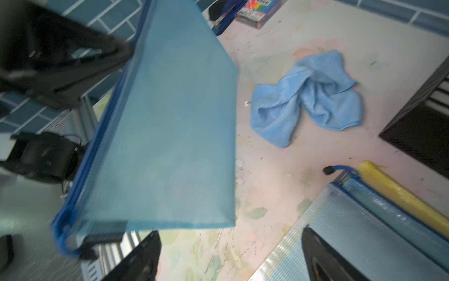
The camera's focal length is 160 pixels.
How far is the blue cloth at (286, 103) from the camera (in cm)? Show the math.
Real size ~ 21.2 cm
Opposite edges: (250, 115), (354, 84)
Size in pixels = sqrt((354 - 250)**2 + (115 - 84)**2) = 109 px
Depth = focal length * real size / size in pixels = 160 * 21.2 / 109 = 31.1 cm
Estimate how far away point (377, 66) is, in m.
0.33
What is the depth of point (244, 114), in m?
0.37
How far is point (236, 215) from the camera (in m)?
0.29
